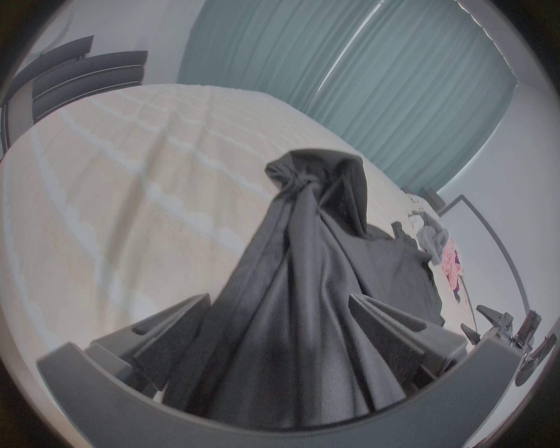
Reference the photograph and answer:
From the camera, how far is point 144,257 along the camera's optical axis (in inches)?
3.01

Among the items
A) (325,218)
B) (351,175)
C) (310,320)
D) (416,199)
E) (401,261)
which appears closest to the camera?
(310,320)

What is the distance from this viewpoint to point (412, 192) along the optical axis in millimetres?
1336

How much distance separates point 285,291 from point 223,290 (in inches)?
1.68

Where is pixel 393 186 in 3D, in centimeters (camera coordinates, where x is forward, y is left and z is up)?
(84.3, -75.7, 24.7)

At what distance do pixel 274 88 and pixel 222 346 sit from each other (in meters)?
1.685

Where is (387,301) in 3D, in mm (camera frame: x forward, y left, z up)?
(144, -128, -92)

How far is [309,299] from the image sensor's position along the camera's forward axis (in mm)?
102

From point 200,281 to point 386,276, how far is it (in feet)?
0.716

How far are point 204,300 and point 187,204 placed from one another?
0.080 metres

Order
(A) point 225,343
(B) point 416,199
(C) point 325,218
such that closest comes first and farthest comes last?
(A) point 225,343 < (C) point 325,218 < (B) point 416,199

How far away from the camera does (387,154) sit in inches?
47.56

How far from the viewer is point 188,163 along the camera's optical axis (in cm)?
14.4

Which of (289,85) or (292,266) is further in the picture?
(289,85)

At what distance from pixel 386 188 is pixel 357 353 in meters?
0.742

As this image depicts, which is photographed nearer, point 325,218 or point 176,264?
point 176,264

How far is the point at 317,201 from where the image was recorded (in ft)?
0.608

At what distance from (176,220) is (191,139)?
0.452 feet

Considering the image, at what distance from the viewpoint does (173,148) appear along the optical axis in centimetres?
14.6

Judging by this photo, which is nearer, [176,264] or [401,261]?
[176,264]

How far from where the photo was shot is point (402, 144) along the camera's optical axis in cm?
109.3

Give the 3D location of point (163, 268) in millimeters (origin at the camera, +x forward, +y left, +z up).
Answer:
(80, 74, -28)

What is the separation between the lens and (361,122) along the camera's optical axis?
1107 millimetres
